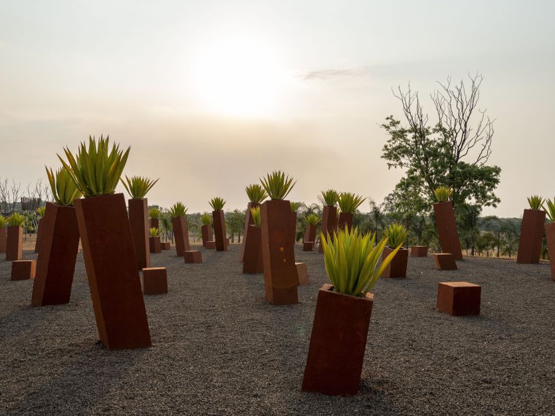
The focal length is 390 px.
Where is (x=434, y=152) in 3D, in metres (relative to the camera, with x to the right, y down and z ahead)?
(9.82, -3.47, 24.81)

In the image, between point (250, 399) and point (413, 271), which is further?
point (413, 271)

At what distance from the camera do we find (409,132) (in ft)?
86.7

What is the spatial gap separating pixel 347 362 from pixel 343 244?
105 cm

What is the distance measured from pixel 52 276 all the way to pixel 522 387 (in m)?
7.00

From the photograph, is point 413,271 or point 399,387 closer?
point 399,387

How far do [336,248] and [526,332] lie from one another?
3.77 m

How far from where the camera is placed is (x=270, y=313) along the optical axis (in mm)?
6498

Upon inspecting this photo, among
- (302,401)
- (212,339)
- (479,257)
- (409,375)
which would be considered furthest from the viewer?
(479,257)

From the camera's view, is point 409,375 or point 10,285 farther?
point 10,285

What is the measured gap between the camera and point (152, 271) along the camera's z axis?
8.18m

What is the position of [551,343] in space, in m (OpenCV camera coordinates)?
(3.54, 1.76, 5.16)

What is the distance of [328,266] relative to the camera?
12.0 ft

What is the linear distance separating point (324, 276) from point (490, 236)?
22.5m

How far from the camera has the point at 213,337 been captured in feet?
16.9

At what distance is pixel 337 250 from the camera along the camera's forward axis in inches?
143

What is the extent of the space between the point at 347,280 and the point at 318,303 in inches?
13.3

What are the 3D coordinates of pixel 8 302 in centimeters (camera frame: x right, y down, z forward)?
(-513, 179, 731)

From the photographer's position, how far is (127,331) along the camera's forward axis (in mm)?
4624

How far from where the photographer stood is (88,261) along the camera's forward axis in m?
4.56

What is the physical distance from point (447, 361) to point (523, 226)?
1117 cm

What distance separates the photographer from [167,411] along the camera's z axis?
3.18 m

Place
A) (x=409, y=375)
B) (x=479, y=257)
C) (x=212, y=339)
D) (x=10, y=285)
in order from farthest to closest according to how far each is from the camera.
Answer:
(x=479, y=257), (x=10, y=285), (x=212, y=339), (x=409, y=375)
